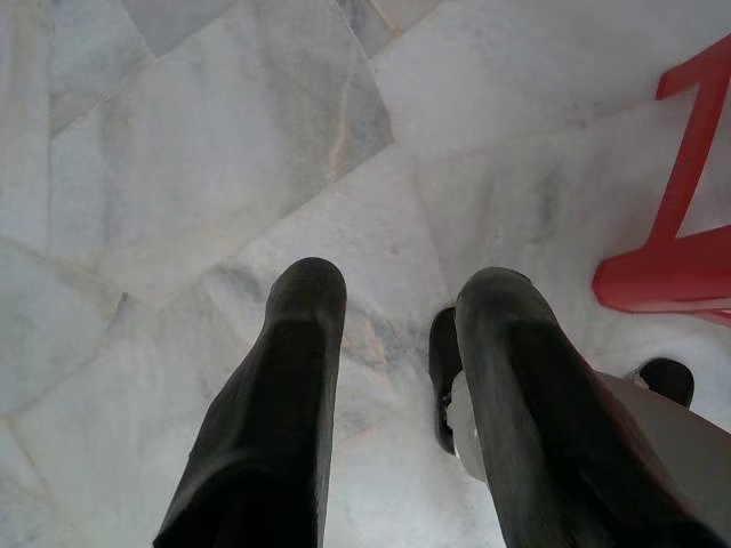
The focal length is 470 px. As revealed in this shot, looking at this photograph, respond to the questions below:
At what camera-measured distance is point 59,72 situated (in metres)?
0.77

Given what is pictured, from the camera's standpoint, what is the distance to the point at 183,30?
737 millimetres

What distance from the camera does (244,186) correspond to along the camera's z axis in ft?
2.34

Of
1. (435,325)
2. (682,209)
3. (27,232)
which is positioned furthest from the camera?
(27,232)

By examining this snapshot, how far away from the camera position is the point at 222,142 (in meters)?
0.72

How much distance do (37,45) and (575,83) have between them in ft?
2.85

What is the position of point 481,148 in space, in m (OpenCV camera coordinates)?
(0.161, -0.183, 0.667)

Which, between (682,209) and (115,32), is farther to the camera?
(115,32)

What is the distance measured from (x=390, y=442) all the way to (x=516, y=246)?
33.5 cm

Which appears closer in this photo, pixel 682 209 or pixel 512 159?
pixel 682 209

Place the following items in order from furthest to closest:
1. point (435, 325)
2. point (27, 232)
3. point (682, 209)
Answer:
point (27, 232), point (435, 325), point (682, 209)

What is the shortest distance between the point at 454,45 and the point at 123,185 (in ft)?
1.83

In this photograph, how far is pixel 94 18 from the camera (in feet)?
2.50

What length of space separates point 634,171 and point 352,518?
63.7cm

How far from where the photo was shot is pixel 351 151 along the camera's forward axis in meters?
0.69

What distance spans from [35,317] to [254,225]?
40.2 centimetres

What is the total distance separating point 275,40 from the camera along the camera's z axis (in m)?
0.71

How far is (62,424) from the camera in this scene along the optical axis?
2.444 ft

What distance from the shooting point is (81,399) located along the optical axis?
74.1 centimetres

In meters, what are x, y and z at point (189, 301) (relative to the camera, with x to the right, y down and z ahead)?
(-0.282, 0.041, 0.719)

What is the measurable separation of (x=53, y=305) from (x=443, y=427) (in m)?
0.65

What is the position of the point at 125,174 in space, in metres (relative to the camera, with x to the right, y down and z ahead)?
(-0.395, -0.164, 0.742)
